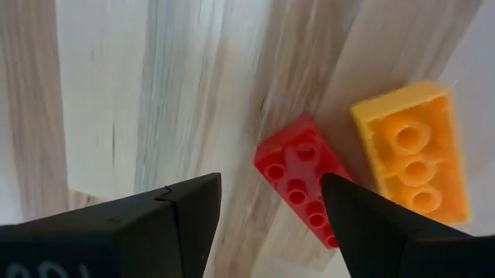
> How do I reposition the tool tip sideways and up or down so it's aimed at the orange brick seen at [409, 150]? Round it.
0.05 m to the right and 0.02 m up
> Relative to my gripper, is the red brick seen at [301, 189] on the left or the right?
Right
